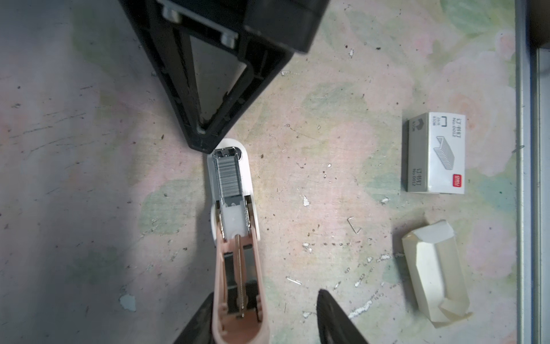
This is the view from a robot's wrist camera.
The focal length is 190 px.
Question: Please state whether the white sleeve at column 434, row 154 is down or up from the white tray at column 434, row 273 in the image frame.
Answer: up

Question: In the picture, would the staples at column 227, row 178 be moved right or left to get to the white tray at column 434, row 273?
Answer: right

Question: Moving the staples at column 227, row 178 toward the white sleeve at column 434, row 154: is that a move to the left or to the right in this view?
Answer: right

